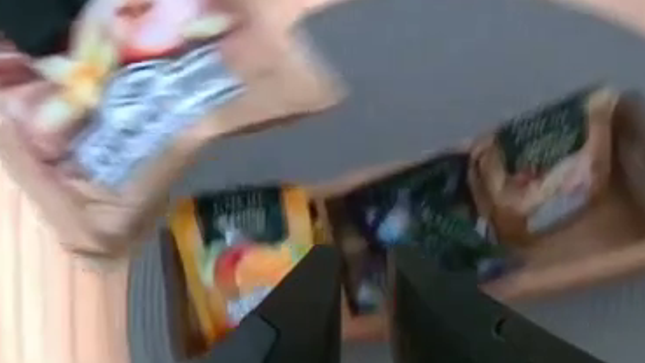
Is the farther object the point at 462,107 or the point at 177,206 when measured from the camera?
the point at 462,107

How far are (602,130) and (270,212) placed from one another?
0.16 m

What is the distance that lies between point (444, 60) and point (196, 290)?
0.21 meters

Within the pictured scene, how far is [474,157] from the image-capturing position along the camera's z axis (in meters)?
0.26

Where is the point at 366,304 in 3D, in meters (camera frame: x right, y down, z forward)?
(0.020, 0.058, 0.268)

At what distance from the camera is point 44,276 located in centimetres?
37.1

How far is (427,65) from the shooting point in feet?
1.19

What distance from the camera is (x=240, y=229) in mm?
280

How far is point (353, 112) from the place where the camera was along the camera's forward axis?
361 mm

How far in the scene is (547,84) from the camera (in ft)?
1.12

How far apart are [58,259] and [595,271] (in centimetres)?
32.2

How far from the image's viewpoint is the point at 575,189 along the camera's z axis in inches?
9.97

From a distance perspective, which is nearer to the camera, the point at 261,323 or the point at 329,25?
the point at 261,323

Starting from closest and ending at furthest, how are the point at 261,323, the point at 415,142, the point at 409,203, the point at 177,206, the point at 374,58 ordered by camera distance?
the point at 261,323 < the point at 409,203 < the point at 177,206 < the point at 415,142 < the point at 374,58

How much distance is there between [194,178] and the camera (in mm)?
369

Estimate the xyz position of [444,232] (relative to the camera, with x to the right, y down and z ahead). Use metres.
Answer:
(0.051, 0.022, 0.238)

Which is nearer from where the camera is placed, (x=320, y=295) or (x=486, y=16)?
(x=320, y=295)

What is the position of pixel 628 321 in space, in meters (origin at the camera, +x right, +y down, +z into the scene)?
(0.155, 0.071, 0.288)

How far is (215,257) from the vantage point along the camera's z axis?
28.3 centimetres

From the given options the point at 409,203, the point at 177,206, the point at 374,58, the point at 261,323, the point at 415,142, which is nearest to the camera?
the point at 261,323

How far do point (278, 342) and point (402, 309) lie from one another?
30mm

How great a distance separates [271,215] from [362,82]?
5.14 inches

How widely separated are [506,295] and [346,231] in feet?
0.27
